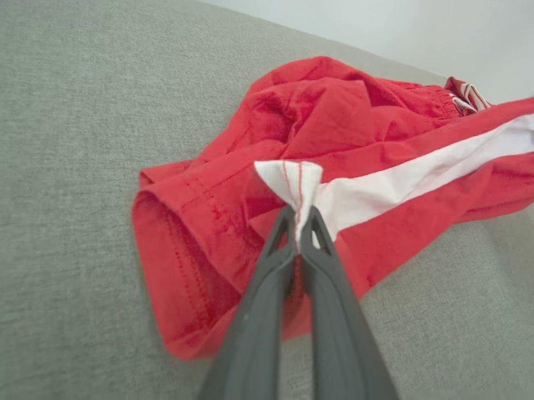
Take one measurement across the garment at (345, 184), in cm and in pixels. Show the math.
Physical span ≈ 14.0 cm
Edge pixels: (281, 66), (392, 270)
Span in pixels = √((392 - 281)² + (270 - 66)²) = 232 px
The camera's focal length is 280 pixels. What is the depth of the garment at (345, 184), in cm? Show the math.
Distance from the camera = focal length × physical span / span in pixels = 280 × 14.0 / 232 = 16.9 cm
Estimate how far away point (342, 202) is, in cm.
14.4
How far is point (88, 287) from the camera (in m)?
0.101
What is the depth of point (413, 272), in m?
0.177
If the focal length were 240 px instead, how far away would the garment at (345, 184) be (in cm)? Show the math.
Distance from the camera = focal length × physical span / span in pixels = 240 × 14.0 / 232 = 14.5 cm
